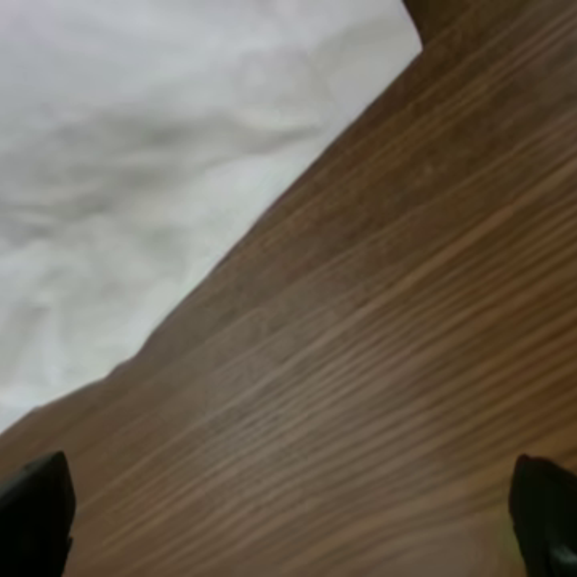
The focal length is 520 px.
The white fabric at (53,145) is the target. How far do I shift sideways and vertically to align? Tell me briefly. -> 7.4 centimeters left and 4.6 centimeters up should do it.
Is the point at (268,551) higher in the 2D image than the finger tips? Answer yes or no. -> No.
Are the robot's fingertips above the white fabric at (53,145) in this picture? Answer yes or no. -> No.
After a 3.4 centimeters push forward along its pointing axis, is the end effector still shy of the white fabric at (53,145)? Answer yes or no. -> yes
